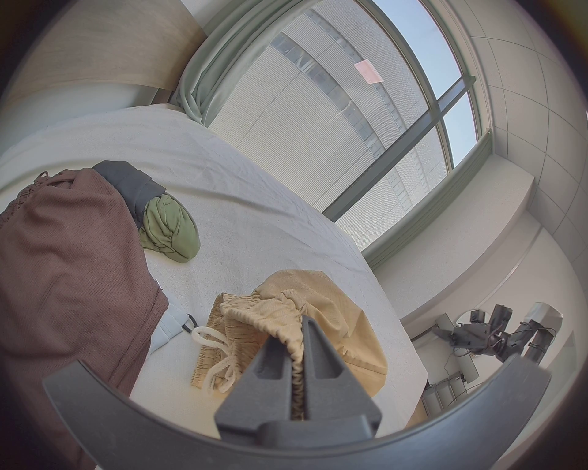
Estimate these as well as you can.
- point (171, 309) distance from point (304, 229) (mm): 660
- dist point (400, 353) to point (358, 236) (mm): 1360
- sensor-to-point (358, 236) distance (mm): 1785
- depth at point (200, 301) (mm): 218
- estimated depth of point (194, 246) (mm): 248
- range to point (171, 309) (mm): 172
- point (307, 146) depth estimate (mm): 1170
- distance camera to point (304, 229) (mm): 781
